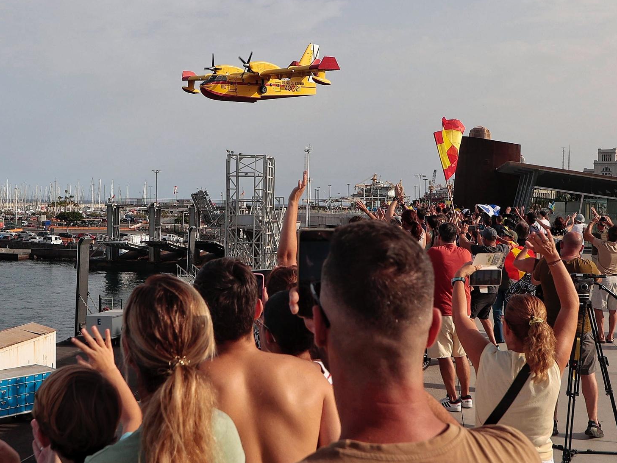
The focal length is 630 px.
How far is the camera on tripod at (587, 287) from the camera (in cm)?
512.1
